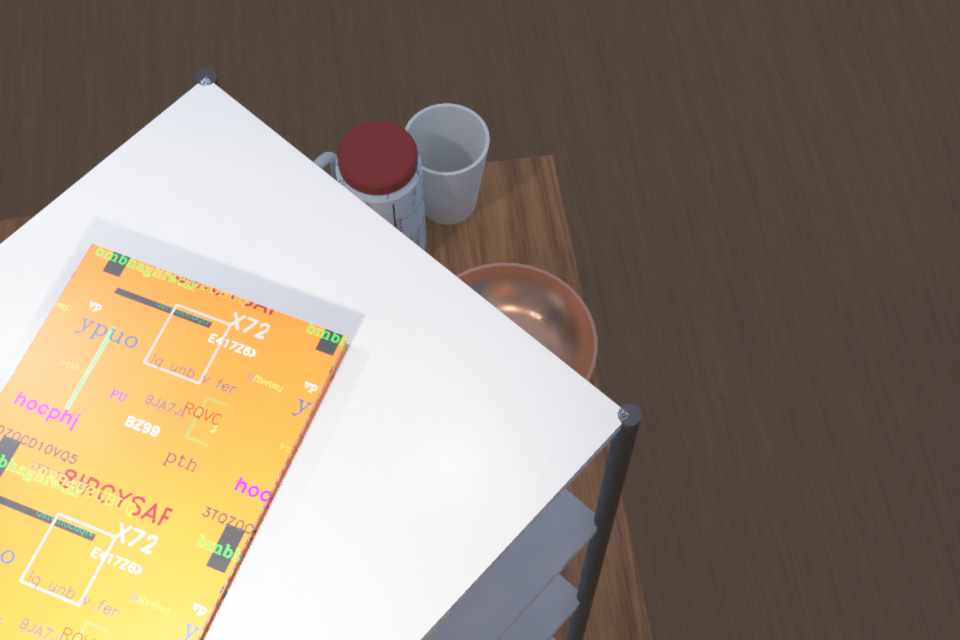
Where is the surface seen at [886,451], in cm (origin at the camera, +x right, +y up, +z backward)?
(62.9, -20.4, -219.4)

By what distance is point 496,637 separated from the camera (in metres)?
0.81

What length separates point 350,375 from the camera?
71.1 centimetres

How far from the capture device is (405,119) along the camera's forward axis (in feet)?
8.13

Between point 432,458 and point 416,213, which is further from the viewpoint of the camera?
point 416,213

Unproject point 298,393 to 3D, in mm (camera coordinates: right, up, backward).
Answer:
(-89, -36, -695)

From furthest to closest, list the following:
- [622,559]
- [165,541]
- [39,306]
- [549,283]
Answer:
1. [549,283]
2. [622,559]
3. [39,306]
4. [165,541]

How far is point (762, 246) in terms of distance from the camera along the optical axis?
7.748 ft

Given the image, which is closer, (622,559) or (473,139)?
(622,559)

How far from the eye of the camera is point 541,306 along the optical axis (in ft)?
4.13

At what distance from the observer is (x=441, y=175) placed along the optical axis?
121.8 cm

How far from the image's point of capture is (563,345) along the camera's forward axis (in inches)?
49.00

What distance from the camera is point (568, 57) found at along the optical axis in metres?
2.54

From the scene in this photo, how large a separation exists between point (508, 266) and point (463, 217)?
85 millimetres

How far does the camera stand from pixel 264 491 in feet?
2.21

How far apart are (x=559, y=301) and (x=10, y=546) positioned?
26.33 inches

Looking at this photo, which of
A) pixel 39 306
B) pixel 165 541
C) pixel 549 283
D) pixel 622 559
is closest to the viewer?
pixel 165 541

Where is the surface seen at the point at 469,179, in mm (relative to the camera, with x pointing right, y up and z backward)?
(-9, 123, -1239)

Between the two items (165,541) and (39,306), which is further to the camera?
(39,306)

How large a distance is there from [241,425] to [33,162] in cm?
189.0

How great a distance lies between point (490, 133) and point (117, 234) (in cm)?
175.1

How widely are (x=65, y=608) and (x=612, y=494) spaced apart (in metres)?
0.30

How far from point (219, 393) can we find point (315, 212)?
0.12 meters
